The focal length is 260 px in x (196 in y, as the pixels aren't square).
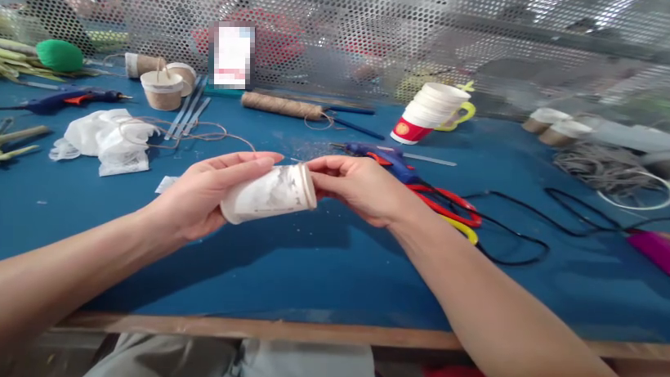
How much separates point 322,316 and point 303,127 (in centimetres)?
36.2

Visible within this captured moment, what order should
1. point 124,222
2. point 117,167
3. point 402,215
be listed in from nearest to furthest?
1. point 124,222
2. point 402,215
3. point 117,167

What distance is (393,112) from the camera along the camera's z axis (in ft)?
2.14

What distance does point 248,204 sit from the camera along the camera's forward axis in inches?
8.18

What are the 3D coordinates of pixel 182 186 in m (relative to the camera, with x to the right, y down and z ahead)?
(-0.113, 0.001, 0.178)

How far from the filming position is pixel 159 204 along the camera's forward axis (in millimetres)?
171

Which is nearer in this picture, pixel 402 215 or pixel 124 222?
pixel 124 222

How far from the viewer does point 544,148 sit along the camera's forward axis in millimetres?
730

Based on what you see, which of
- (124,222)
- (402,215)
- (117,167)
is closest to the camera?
(124,222)

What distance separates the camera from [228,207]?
0.21 m

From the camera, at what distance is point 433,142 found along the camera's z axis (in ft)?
1.97

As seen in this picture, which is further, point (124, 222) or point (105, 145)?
point (105, 145)

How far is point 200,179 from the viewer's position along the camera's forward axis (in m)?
0.18

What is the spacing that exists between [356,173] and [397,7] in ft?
8.66

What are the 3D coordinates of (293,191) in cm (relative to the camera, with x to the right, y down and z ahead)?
(-3.4, 0.3, 21.0)

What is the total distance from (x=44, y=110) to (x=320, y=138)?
1.474ft

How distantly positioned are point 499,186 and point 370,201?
359 millimetres

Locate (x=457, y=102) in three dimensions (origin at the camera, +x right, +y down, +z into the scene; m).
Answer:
(0.196, -0.191, 0.470)

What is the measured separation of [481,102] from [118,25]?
38.34 inches

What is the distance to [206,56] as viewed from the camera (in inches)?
18.20

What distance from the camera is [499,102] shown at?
0.87 metres

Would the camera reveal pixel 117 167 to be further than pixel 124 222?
Yes

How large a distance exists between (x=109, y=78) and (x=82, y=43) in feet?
0.38
